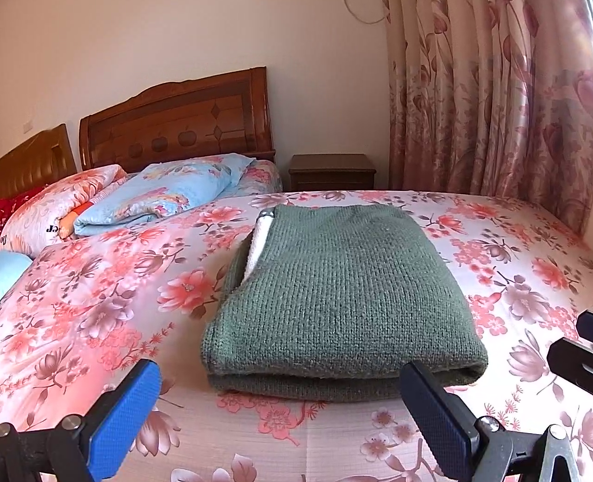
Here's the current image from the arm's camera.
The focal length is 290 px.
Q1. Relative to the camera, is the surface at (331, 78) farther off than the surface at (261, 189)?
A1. yes

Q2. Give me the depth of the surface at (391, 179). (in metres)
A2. 1.63

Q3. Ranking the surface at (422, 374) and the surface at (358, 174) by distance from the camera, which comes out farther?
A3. surface at (358, 174)

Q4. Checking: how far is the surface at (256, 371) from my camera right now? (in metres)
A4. 0.17

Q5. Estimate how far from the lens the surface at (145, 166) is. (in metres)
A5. 1.73

